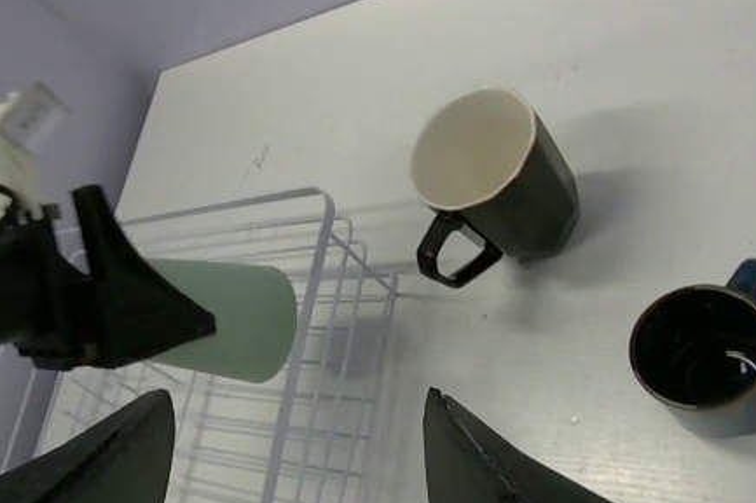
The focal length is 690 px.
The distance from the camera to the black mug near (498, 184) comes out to 39.9 centimetres.
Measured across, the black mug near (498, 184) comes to 8.8 centimetres.
